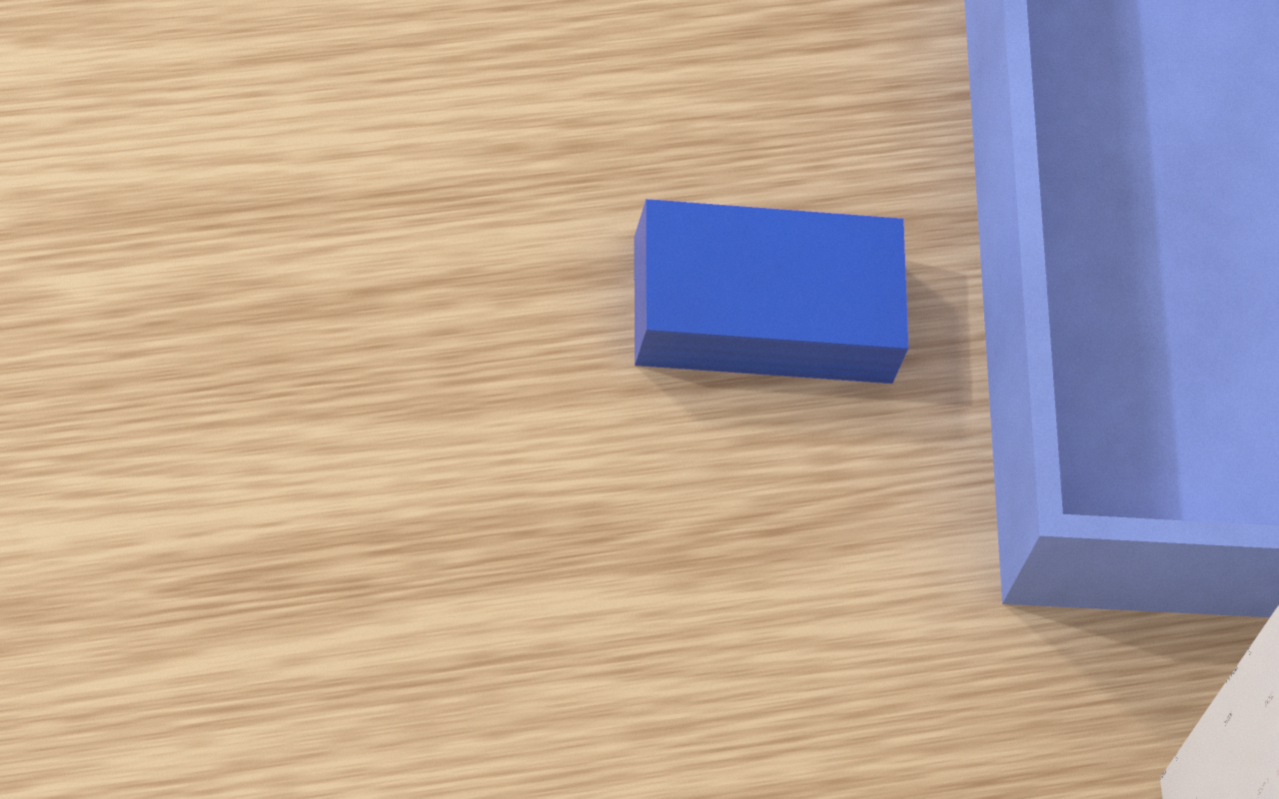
Judge whether point 1218,508 lies more than 0.73m away from the camera. Yes or no?
Yes
How far off is the block at 769,292 from whoever took this picture? Report lengths in metres.
Depth: 1.179m.
Distance from camera to point 771,776: does it exceed 2m? Yes or no?
No
Point 1100,395 is how far from the camera? Report lengths in metres.
Its depth is about 1.201m.
Estimate the camera's range to point 372,405. Report lengths in metres.
Somewhere near 1.167m.
Distance of the block at 769,292 relative to point 1100,395? Report lengths in metres.
0.102m
Distance of point 1221,125 from camera < 2m? Yes or no?
Yes
Find the depth of point 1147,406. Report lengths in metres.
Somewhere near 1.202m.
